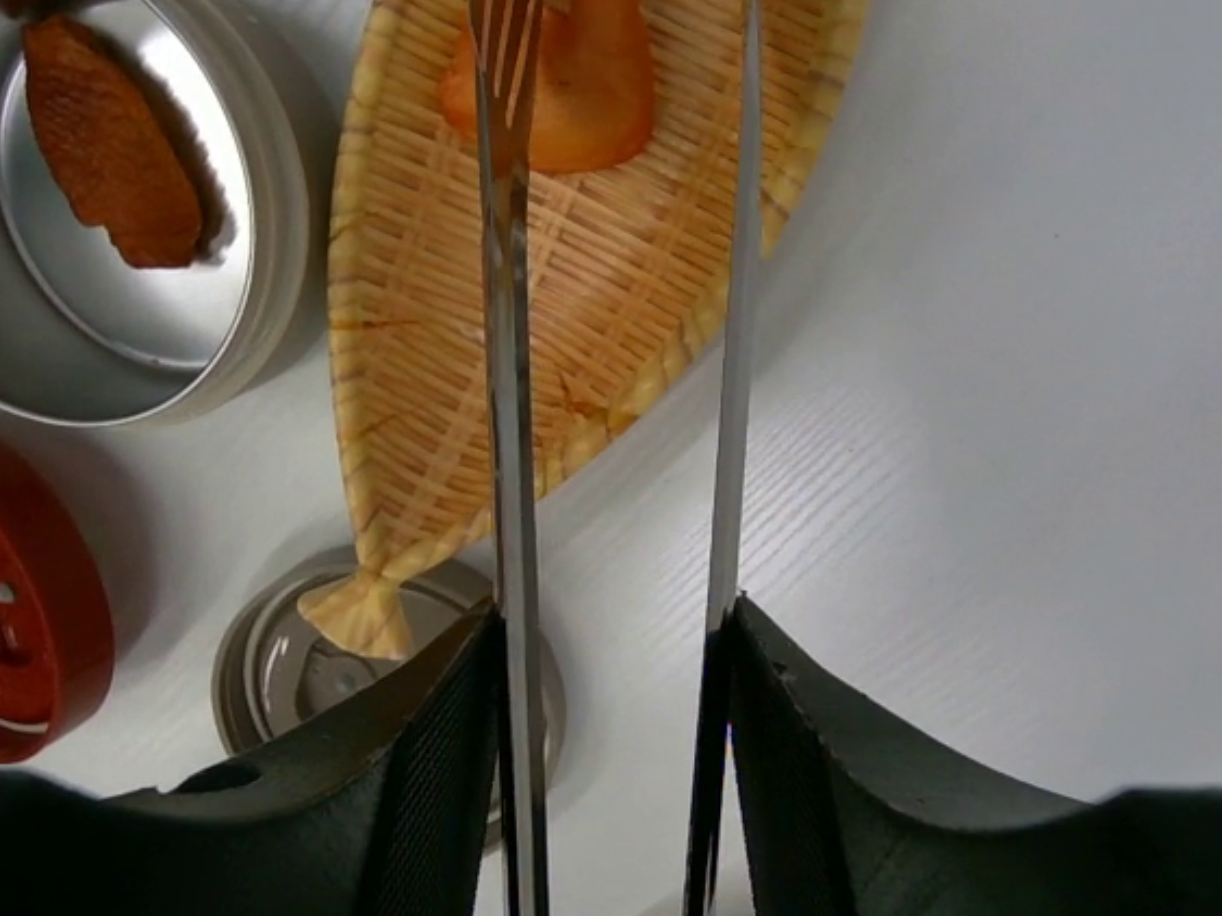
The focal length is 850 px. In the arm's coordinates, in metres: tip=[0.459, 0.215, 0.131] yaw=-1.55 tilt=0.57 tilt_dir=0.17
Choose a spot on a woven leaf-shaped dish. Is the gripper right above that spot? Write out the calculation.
Woven leaf-shaped dish: pixel (630, 237)
Going straight down, the gripper lands at: (650, 451)
Offset right in the picture ~ -0.006 m
Offset up in the picture ~ 0.061 m
Picture right, in the arm's axes = (cos(yaw), sin(yaw)) = (cos(-1.55), sin(-1.55)) = (0.021, -1.000)
Picture up, in the arm's axes = (-sin(yaw), cos(yaw)) = (1.000, 0.021)
Move = offset right * picture right + offset up * picture up = -0.006 * (0.021, -1.000) + 0.061 * (1.000, 0.021) = (0.061, 0.007) m
Target = tip + move = (0.459, 0.215) + (0.061, 0.007) = (0.520, 0.222) m
Length of the move = sqrt(0.061**2 + 0.007**2) = 0.061 m
Lined up (within 0.02 m)? 0.061 >= 0.02, so no
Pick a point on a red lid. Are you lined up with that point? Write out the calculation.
Red lid: pixel (48, 574)
Going straight down, the gripper lands at: (650, 451)
Offset right in the picture ~ -0.172 m
Offset up in the picture ~ -0.033 m
Picture right, in the arm's axes = (cos(yaw), sin(yaw)) = (cos(-1.55), sin(-1.55)) = (0.021, -1.000)
Picture up, in the arm's axes = (-sin(yaw), cos(yaw)) = (1.000, 0.021)
Move = offset right * picture right + offset up * picture up = -0.172 * (0.021, -1.000) + (-0.033) * (1.000, 0.021) = (-0.037, 0.171) m
Target = tip + move = (0.459, 0.215) + (-0.037, 0.171) = (0.422, 0.386) m
Length of the move = sqrt((-0.037)**2 + 0.171**2) = 0.175 m
Lined up (within 0.02 m)? 0.175 >= 0.02, so no
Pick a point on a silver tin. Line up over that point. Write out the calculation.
Silver tin: pixel (278, 671)
Going straight down, the gripper lands at: (650, 451)
Offset right in the picture ~ -0.124 m
Offset up in the picture ~ -0.081 m
Picture right, in the arm's axes = (cos(yaw), sin(yaw)) = (cos(-1.55), sin(-1.55)) = (0.021, -1.000)
Picture up, in the arm's axes = (-sin(yaw), cos(yaw)) = (1.000, 0.021)
Move = offset right * picture right + offset up * picture up = -0.124 * (0.021, -1.000) + (-0.081) * (1.000, 0.021) = (-0.084, 0.122) m
Target = tip + move = (0.459, 0.215) + (-0.084, 0.122) = (0.375, 0.337) m
Length of the move = sqrt((-0.084)**2 + 0.122**2) = 0.148 m
Lined up before moving (within 0.02 m)? 0.148 >= 0.02, so no
